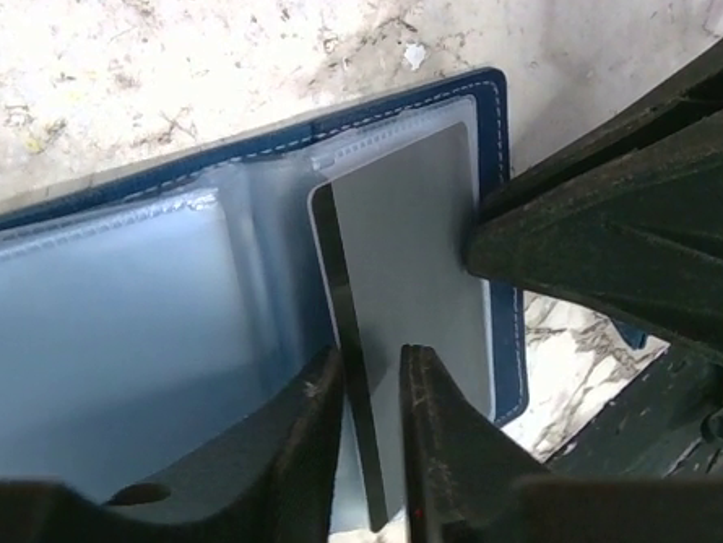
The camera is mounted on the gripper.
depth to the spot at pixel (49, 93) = 12 cm.
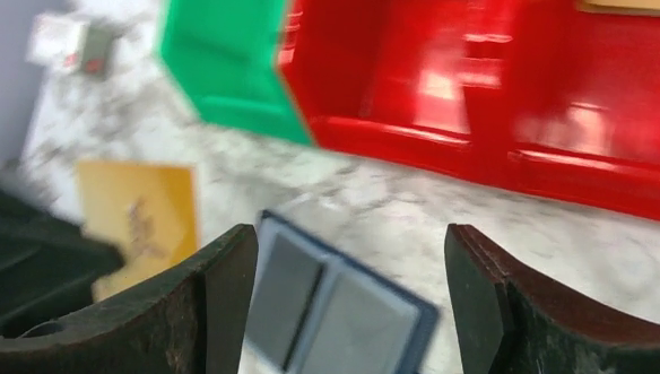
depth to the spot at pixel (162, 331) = 8 cm.
